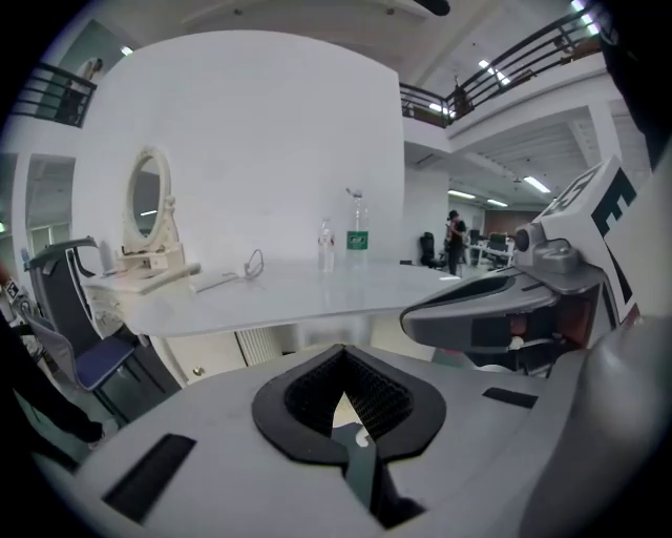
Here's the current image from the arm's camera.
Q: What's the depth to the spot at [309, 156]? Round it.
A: 70 cm
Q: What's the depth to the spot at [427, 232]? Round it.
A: 345 cm
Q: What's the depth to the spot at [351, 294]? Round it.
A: 43 cm
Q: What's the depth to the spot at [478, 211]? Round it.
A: 425 cm
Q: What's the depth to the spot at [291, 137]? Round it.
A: 66 cm
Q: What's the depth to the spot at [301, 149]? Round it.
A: 69 cm
